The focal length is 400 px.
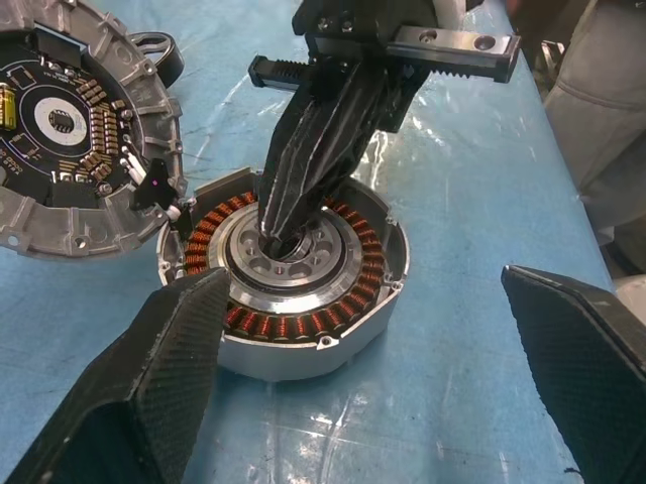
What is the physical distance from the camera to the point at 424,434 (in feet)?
0.467

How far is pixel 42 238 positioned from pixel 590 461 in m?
0.131

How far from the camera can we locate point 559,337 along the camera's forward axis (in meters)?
0.078

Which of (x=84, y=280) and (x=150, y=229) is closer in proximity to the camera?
(x=150, y=229)

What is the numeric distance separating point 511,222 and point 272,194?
0.498 ft

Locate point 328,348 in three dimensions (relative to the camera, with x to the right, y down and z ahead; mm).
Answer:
(1, 31, 117)

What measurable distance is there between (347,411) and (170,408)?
9.3 centimetres

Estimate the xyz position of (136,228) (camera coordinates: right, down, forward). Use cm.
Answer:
(-5.7, -0.4, 11.9)

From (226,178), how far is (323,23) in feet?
0.207

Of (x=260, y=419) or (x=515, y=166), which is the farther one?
(x=515, y=166)

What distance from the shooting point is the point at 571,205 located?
23.6 centimetres

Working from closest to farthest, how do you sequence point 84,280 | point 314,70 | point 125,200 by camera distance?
point 125,200 → point 314,70 → point 84,280

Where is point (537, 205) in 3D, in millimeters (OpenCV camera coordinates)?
(126, -22, 233)

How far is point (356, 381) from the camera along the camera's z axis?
15.3cm

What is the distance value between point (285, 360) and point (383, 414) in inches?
2.00

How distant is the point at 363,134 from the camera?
133mm

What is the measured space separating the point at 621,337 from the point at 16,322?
0.638 ft

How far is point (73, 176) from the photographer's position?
0.109 metres

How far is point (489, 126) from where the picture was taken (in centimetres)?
28.6

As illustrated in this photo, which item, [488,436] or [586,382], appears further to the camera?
[488,436]

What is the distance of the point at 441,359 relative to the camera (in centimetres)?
16.2

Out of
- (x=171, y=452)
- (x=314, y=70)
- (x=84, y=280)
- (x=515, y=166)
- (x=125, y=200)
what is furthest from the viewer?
(x=515, y=166)

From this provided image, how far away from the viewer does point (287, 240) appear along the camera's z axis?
0.432ft
